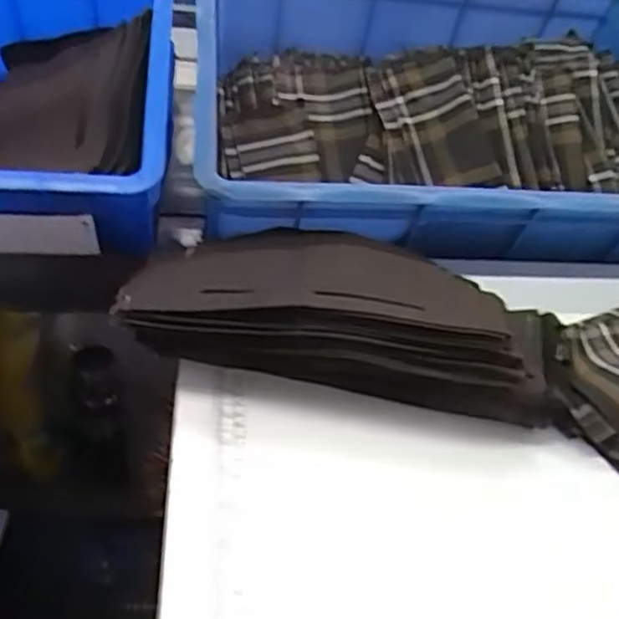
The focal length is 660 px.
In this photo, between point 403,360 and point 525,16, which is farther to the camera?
point 525,16

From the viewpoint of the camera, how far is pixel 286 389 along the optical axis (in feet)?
1.541

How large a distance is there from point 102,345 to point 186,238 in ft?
0.812

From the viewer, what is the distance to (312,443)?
44.5 centimetres

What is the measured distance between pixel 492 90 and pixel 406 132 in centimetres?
10.4

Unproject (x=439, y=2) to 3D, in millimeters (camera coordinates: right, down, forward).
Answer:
(160, -378, 813)

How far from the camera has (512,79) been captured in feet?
2.327

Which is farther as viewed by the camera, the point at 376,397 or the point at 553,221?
the point at 553,221

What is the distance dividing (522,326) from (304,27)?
0.573 metres

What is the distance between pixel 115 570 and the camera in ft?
3.366

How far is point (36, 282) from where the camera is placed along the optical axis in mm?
617

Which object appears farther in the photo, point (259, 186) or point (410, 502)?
point (259, 186)

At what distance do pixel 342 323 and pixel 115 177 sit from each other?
24.0 cm

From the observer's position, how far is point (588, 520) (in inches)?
15.68

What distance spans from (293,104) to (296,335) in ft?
1.181

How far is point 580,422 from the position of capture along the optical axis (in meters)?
0.448

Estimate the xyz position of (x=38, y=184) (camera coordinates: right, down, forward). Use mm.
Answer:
(-218, -100, 531)

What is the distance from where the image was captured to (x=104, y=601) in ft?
3.338

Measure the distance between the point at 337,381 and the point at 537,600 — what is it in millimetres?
183

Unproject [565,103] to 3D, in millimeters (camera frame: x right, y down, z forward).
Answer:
(275, -222, 711)

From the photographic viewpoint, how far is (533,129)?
2.187 ft

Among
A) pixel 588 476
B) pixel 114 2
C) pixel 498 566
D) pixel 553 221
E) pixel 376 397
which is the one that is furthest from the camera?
pixel 114 2

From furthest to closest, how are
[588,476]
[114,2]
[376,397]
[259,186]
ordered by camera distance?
1. [114,2]
2. [259,186]
3. [376,397]
4. [588,476]
